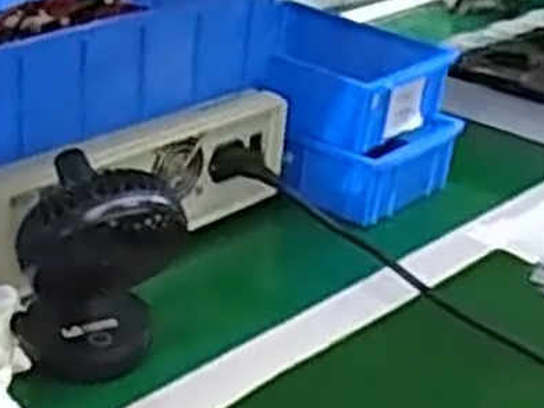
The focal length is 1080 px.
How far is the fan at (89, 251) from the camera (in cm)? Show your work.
Edges: (127, 168), (54, 379)
Real size ~ 13.5 cm
Size in pixels = sqrt((127 - 54)**2 + (379 - 168)**2) = 223 px
Depth = focal length * real size / size in pixels = 1080 * 13.5 / 223 = 65.4 cm
